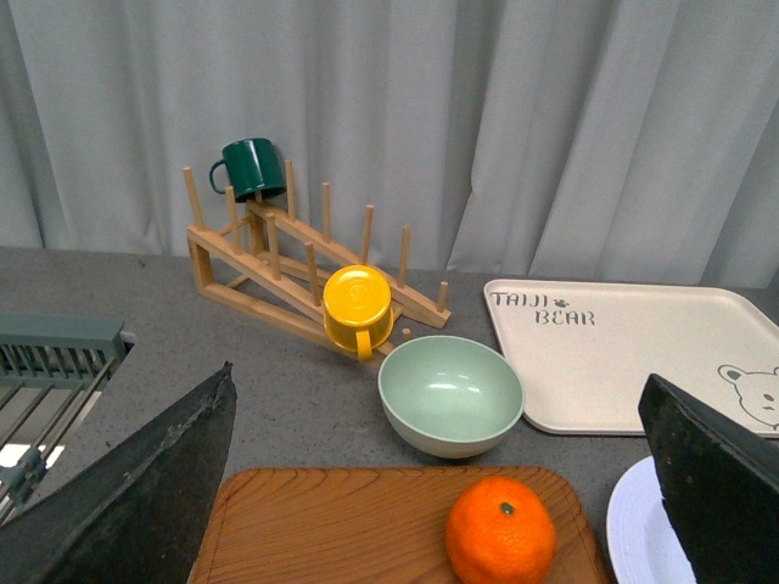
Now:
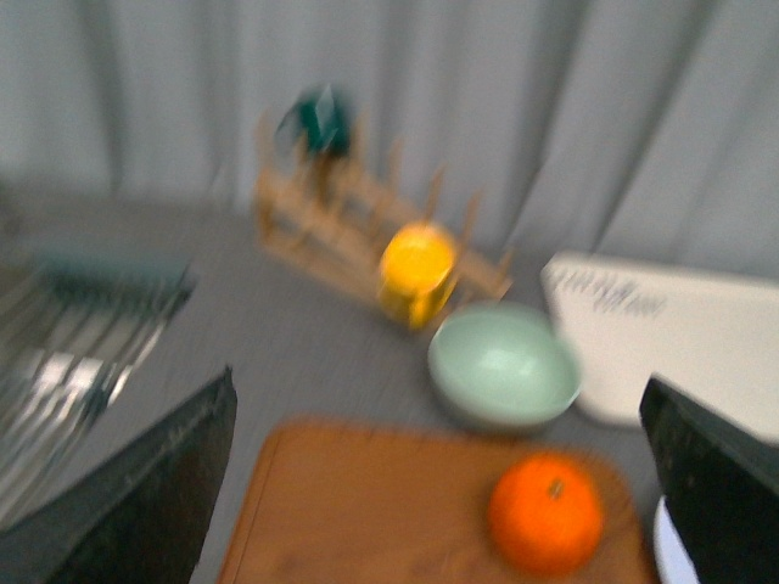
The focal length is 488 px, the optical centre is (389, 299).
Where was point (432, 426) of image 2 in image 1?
[385, 460]
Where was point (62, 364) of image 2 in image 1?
out of view
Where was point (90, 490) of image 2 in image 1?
on the gripper
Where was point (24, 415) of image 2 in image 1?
out of view
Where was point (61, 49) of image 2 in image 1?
out of view
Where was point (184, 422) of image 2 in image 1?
on the gripper
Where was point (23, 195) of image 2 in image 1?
out of view
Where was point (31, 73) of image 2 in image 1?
out of view
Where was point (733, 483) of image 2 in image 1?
on the gripper
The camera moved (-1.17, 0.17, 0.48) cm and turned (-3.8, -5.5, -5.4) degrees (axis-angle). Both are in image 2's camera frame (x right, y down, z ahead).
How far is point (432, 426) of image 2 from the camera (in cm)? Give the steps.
Match in image 1: (385, 460)
Lens distortion: small
Corrected for the turn = (385, 460) rotated by (3.8, 5.5, 5.4) degrees = (418, 426)
Disparity in x = 418 - 432 = -14 px
Pixels from centre = 418 - 389 = 29 px
Depth = (focal length × move right - pixels from centre × move ahead) / disparity = (488 × (-1.17) - 29 × 0.48) / (-14) = (-570.96 - 13.92) / (-14) = -584.88 / (-14) = 41.8 cm
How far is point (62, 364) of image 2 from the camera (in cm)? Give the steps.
Match in image 1: out of view, so can't triangulate
Depth ≈ 50.5 cm
